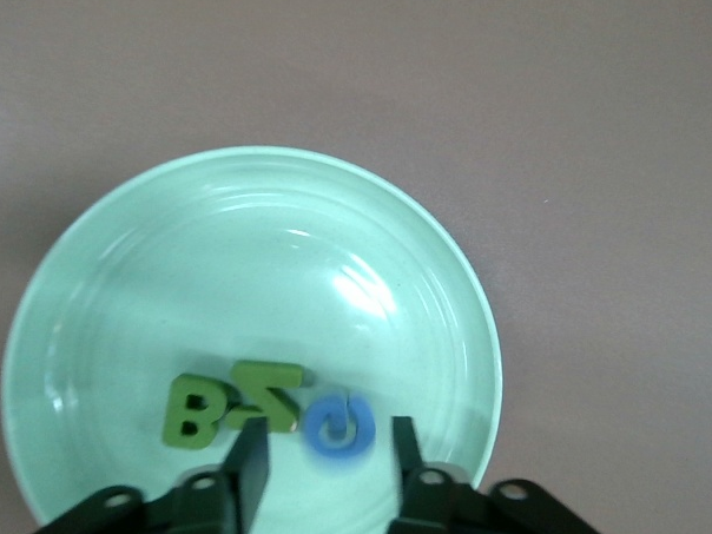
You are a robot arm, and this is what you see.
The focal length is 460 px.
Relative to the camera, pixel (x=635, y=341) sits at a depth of 220 millimeters.
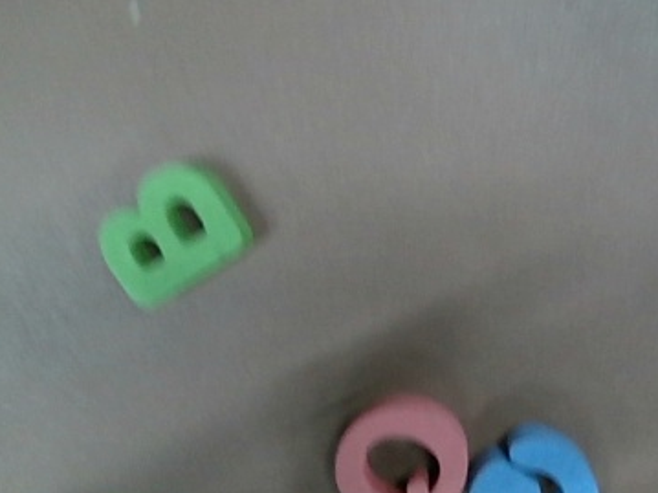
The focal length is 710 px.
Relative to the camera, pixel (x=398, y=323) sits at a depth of 169 millimeters.
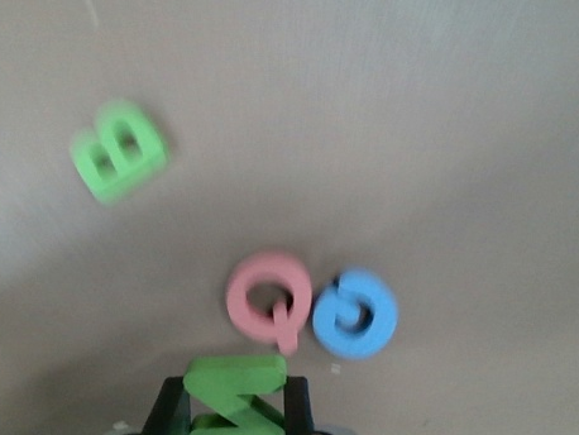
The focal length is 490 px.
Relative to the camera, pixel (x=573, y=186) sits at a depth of 184 millimeters.
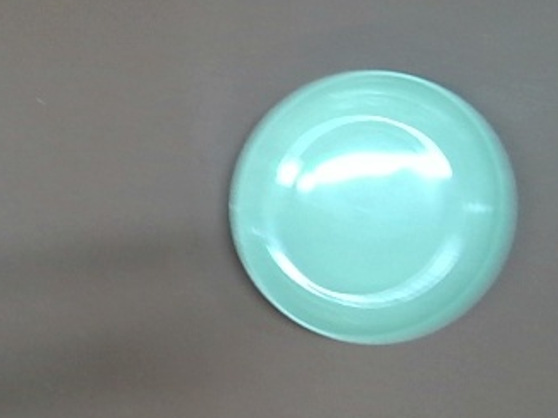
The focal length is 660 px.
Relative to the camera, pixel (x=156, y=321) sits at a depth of 515 millimeters.
